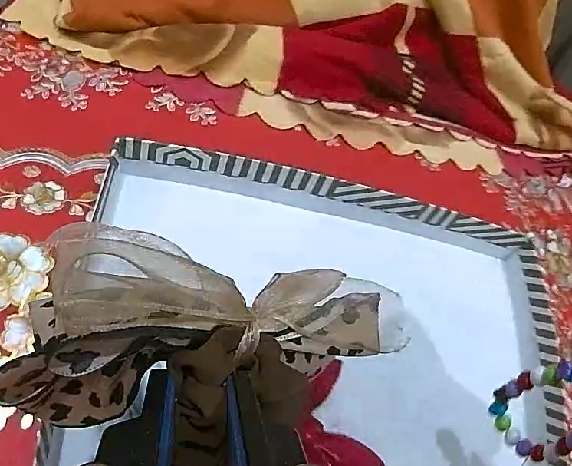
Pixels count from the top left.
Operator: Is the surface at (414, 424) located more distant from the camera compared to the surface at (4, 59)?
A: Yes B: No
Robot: B
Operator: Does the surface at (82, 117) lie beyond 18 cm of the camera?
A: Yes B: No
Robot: A
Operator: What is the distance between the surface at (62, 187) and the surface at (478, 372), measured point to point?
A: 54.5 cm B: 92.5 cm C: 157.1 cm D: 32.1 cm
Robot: D
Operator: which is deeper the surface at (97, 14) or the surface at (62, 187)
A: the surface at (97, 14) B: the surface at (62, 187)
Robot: A
